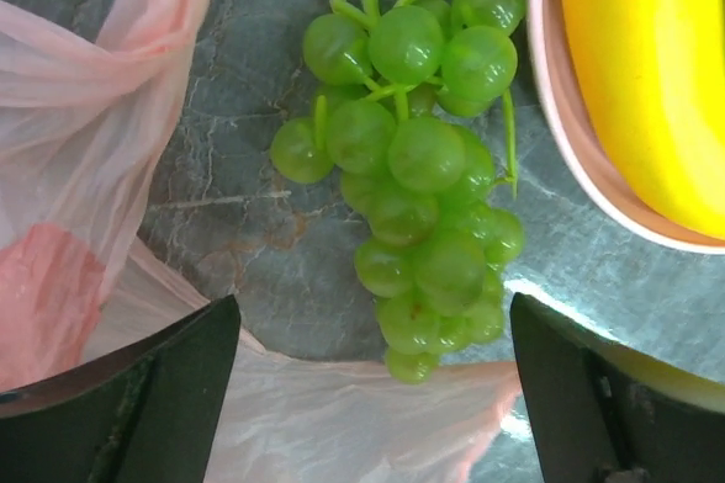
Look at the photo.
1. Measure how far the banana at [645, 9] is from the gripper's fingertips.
10.5 centimetres
